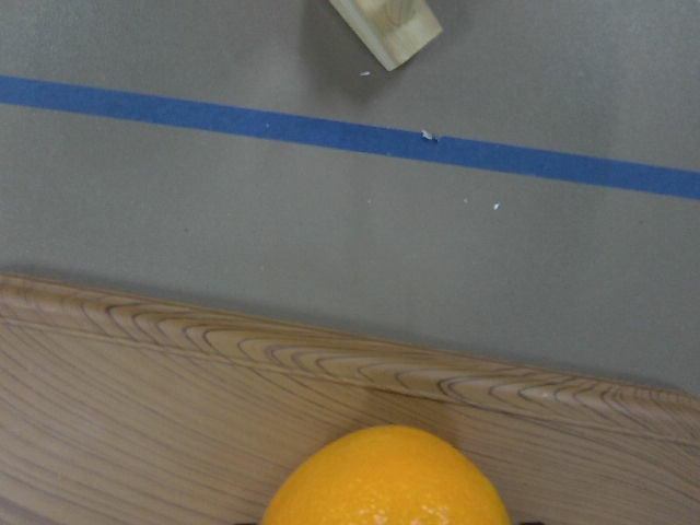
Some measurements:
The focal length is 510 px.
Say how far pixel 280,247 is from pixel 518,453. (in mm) 109 millimeters
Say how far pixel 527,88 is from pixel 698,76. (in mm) 63 millimeters
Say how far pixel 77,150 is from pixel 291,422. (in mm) 125 millimeters
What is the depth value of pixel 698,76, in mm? 185 millimeters
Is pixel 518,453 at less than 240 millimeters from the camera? yes
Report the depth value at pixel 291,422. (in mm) 172 millimeters
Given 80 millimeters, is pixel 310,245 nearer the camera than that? no
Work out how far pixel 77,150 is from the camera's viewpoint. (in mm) 185 millimeters
